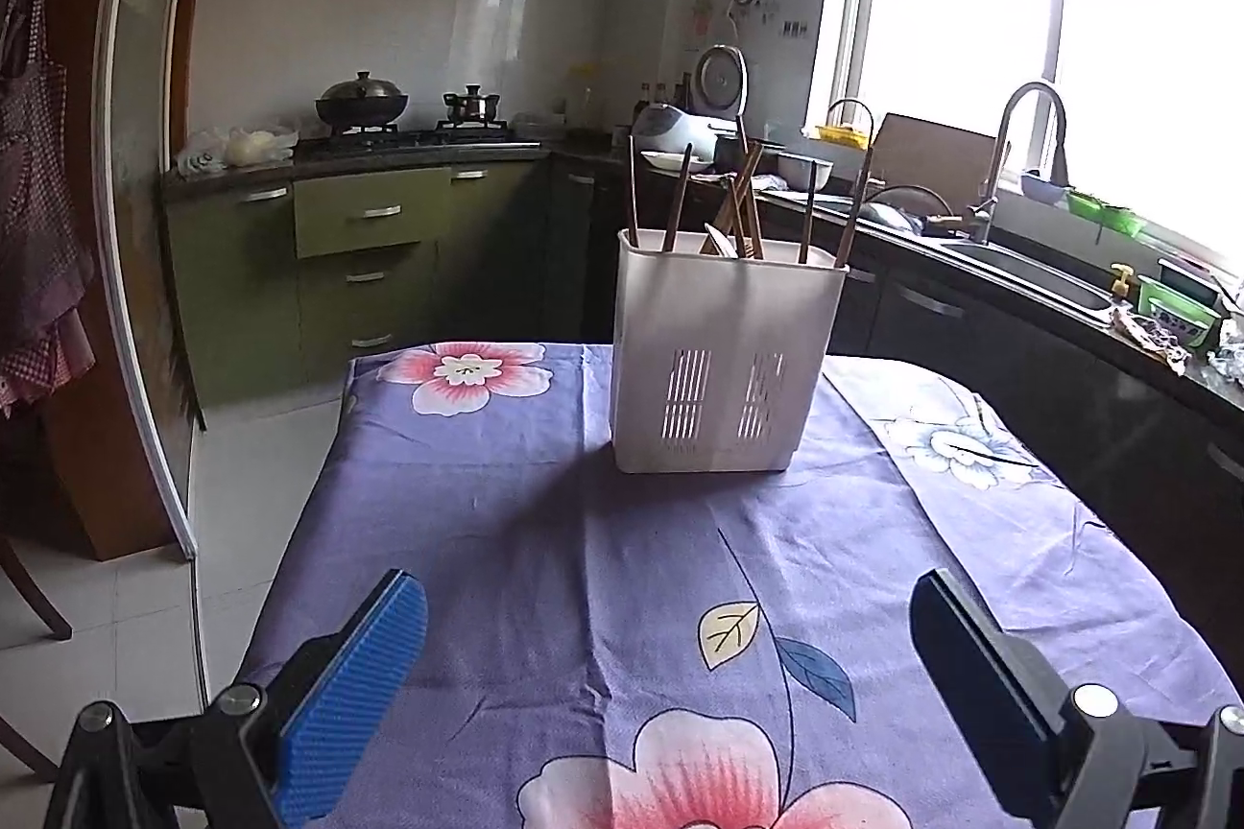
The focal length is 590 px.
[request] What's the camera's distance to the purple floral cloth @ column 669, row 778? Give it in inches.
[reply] approx. 8.5in
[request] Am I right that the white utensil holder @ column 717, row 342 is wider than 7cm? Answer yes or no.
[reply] yes
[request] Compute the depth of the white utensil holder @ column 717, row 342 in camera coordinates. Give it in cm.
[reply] approx. 36.7cm
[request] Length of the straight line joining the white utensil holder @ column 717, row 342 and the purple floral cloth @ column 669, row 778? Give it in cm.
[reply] approx. 25.2cm
